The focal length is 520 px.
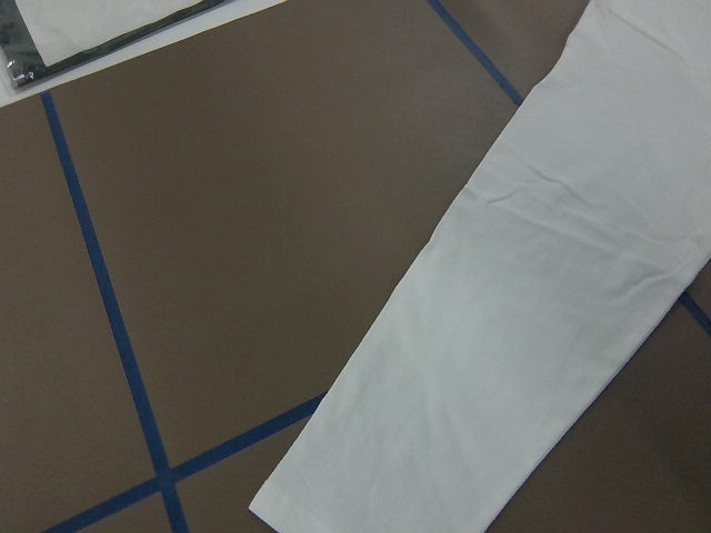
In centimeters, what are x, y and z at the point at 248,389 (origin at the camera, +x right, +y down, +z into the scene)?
(-7.8, 8.7, 37.7)

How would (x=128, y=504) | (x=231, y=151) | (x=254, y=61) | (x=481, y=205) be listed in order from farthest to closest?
(x=254, y=61)
(x=231, y=151)
(x=481, y=205)
(x=128, y=504)

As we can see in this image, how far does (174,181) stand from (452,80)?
27.6 cm

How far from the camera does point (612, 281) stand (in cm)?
40.4

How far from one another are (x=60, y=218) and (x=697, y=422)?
1.706ft

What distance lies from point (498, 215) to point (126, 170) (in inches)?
12.94

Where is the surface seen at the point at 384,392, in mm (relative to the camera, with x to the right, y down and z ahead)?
(21, 89, 373)

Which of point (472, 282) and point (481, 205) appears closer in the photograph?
point (472, 282)

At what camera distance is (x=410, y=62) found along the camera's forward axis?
1.663ft

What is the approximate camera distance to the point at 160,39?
2.220ft

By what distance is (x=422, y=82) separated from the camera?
1.626 feet

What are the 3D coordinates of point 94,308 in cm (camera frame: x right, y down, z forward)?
(-20.5, 3.0, 40.7)

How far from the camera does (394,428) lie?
36.2cm

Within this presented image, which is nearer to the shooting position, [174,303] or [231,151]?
[174,303]

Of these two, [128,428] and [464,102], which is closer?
[128,428]

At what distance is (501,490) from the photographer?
1.123 feet

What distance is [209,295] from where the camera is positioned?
0.409 meters

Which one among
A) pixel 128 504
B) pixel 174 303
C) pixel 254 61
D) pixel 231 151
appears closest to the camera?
pixel 128 504

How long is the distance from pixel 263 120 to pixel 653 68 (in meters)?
0.377

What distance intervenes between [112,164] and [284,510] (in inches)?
13.01

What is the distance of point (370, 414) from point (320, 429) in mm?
36

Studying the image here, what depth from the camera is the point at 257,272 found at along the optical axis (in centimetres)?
41.6

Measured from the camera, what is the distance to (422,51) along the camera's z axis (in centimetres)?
51.3
